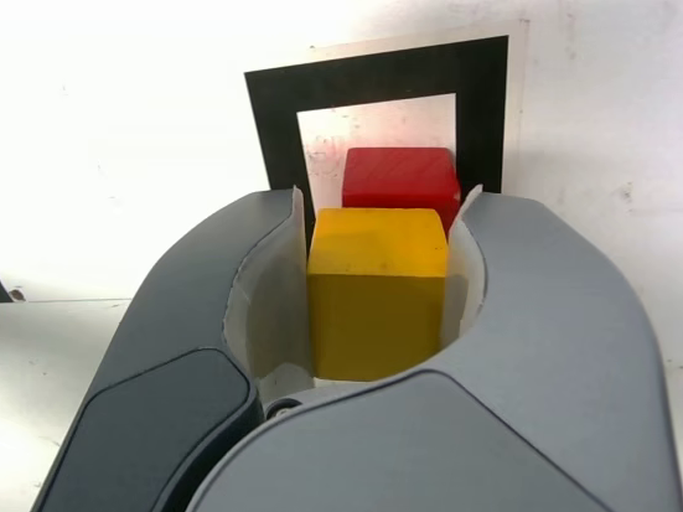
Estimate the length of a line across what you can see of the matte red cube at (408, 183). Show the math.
Physical size ≈ 4.1 cm
Endpoints: (345, 173), (459, 192)
Size in the image = √((459 - 345)² + (192 - 173)²) = 116 px
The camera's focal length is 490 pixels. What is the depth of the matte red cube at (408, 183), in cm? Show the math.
Distance from the camera = focal length × physical size / size in the image = 490 × 4.1 / 116 = 17.3 cm
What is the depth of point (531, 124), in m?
0.185
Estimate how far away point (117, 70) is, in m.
0.196
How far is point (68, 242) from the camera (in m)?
0.250
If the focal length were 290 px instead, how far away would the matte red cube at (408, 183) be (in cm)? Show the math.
Distance from the camera = focal length × physical size / size in the image = 290 × 4.1 / 116 = 10.2 cm
